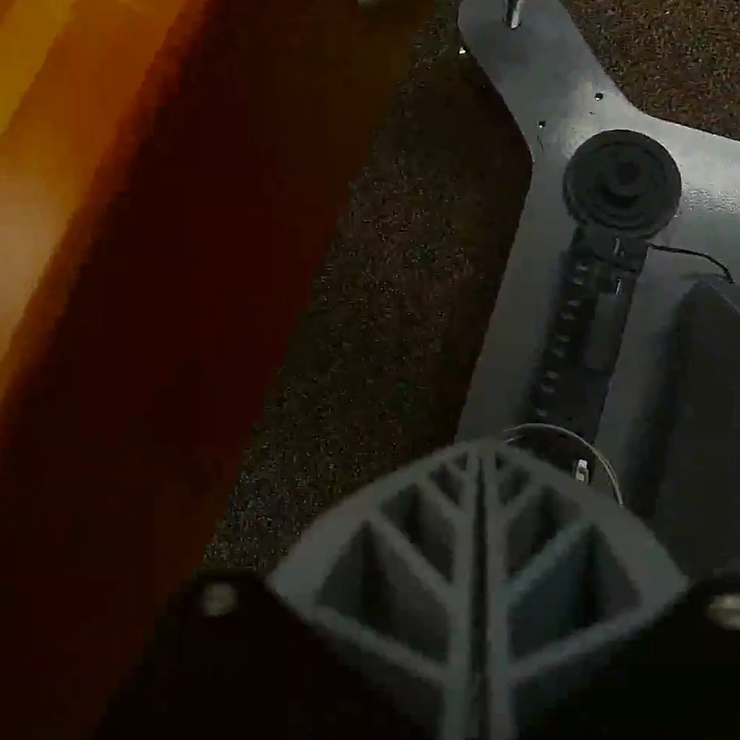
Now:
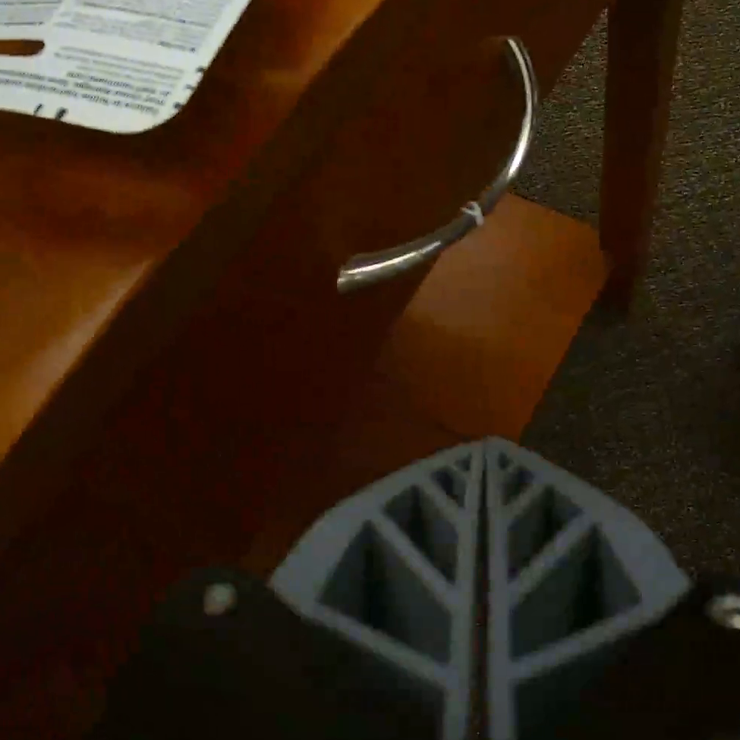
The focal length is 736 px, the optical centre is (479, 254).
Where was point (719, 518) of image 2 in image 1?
[446, 220]
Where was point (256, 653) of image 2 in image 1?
on the gripper
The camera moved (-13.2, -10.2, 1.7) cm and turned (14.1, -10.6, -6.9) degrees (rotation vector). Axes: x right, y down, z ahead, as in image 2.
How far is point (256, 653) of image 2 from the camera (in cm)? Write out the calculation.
Match in image 1: it moves with the camera, so can't triangulate
Estimated depth ≈ 7.1 cm
